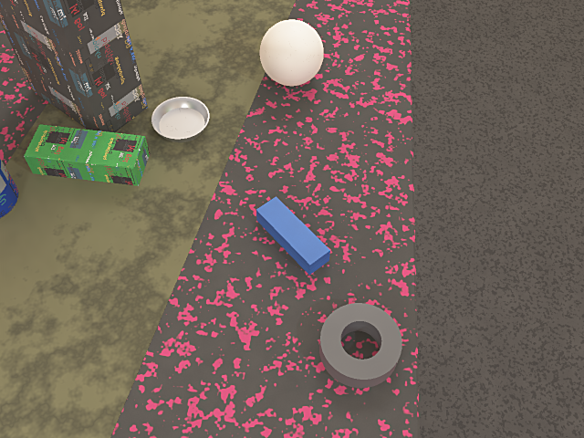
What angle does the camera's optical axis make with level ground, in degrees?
56 degrees

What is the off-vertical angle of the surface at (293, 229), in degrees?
90 degrees

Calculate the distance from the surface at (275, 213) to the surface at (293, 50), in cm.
17.4 centimetres

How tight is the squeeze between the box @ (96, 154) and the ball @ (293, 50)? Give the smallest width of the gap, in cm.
14.4 centimetres

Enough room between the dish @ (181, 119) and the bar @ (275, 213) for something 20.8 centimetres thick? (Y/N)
N

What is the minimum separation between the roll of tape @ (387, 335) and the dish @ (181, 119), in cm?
23.1 centimetres

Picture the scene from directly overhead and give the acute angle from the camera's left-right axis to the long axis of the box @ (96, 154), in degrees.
8 degrees

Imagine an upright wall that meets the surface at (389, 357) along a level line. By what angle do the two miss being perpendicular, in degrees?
0 degrees

